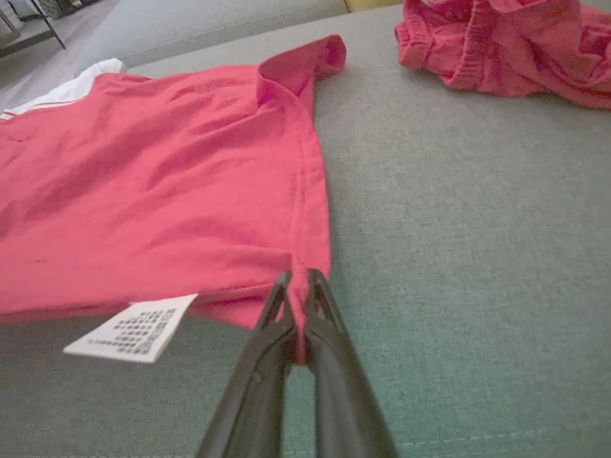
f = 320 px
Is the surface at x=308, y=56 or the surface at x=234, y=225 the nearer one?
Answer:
The surface at x=234, y=225
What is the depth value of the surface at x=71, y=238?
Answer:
21.0 cm
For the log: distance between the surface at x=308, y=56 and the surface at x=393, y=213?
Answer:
15.3 cm
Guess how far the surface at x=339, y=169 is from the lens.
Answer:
22.6 cm
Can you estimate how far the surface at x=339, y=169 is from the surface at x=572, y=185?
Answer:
13.9 cm
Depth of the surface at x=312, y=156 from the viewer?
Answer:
20.2 cm
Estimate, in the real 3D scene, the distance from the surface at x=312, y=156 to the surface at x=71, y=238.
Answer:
17.0 cm
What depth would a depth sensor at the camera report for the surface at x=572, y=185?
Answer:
19.2 cm
